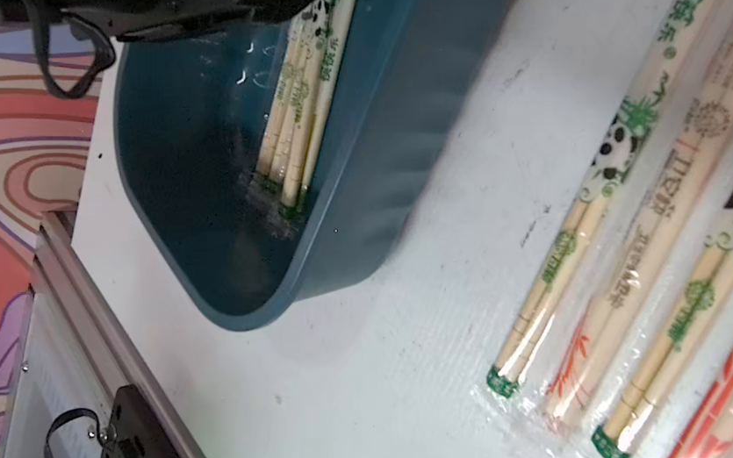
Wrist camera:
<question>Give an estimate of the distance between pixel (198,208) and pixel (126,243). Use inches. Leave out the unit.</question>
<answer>7</answer>
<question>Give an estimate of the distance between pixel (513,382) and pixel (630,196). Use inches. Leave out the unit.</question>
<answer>3</answer>
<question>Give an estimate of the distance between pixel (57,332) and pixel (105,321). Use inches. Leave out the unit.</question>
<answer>4</answer>
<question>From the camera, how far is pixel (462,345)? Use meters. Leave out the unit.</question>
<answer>0.23</answer>
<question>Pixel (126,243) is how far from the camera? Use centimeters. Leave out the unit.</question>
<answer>43</answer>
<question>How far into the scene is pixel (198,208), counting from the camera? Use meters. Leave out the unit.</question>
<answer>0.29</answer>
